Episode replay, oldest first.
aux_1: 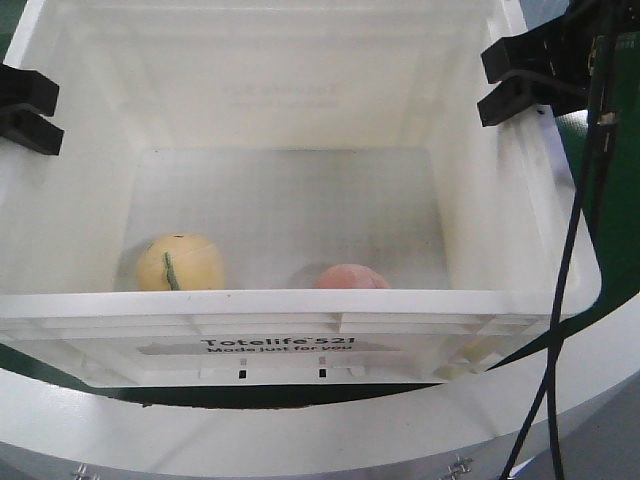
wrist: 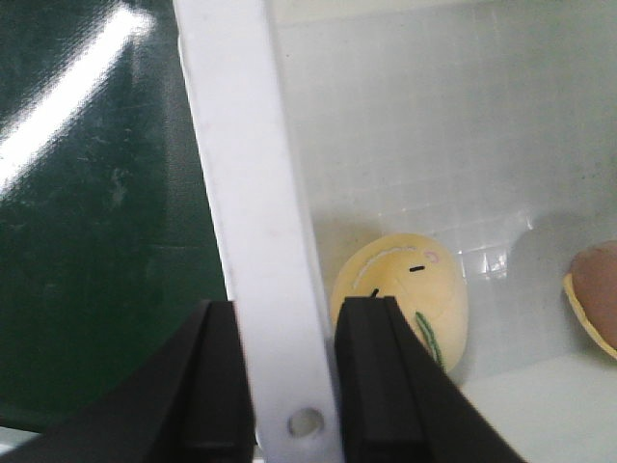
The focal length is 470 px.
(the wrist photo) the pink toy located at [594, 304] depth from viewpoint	0.309 metres
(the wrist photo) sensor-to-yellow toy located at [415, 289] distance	0.256 metres
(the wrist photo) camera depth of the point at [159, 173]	0.303 metres
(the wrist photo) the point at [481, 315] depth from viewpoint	0.335 metres
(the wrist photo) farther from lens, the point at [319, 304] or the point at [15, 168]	the point at [15, 168]
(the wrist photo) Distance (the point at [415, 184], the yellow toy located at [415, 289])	0.093 metres
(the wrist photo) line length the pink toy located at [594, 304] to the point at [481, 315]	0.069 metres
